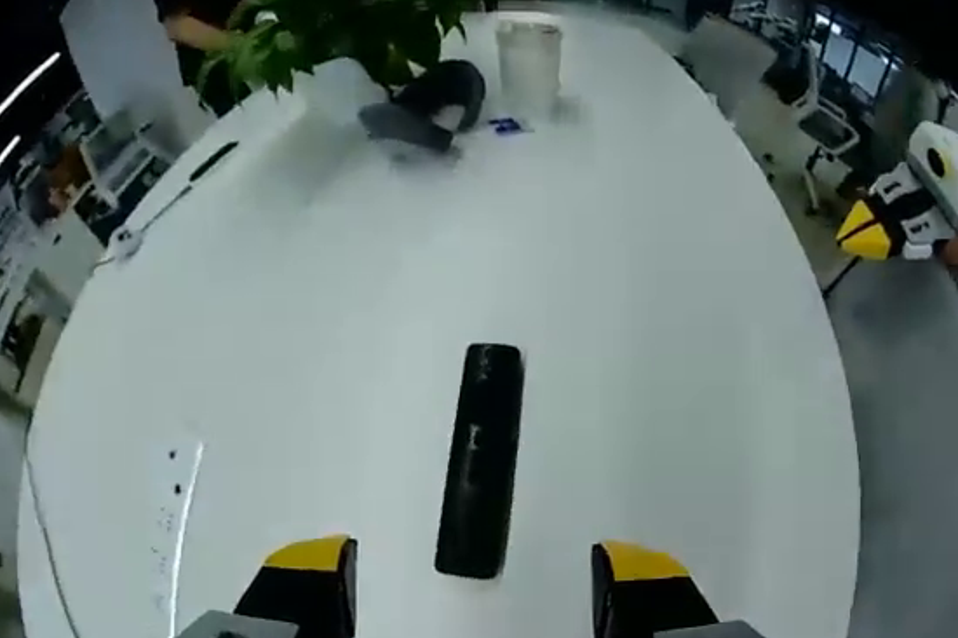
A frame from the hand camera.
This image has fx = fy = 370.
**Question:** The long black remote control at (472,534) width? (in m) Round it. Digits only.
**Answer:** 0.04

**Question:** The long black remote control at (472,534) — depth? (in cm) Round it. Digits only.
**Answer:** 20

